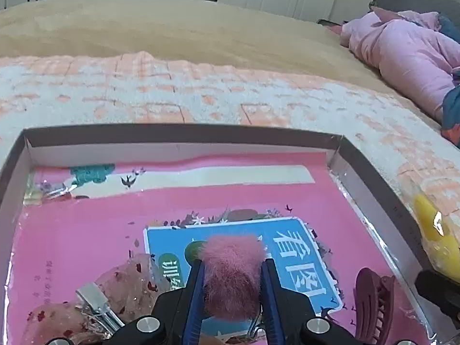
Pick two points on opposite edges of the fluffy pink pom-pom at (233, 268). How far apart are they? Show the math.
Physical size ≈ 3.7 cm
Edge pixels: (229, 236), (241, 320)
Apparent size = √((241 − 229)² + (320 − 236)²) = 85 px
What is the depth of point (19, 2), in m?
1.85
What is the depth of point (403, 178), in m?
0.32
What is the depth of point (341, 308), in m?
0.18
